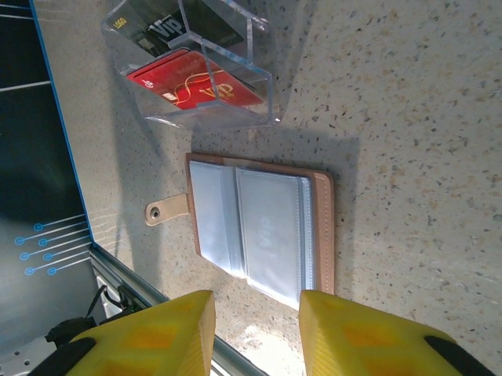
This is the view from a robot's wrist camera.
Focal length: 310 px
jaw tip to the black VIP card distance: 18 cm.
